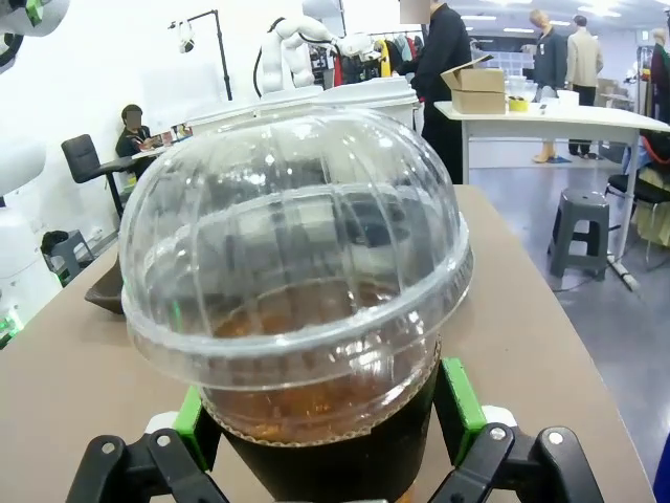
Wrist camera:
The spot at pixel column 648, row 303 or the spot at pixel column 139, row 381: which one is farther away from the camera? The spot at pixel column 648, row 303.
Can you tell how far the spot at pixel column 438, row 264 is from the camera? 7.4cm.
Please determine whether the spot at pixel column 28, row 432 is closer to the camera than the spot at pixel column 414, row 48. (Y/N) Y.
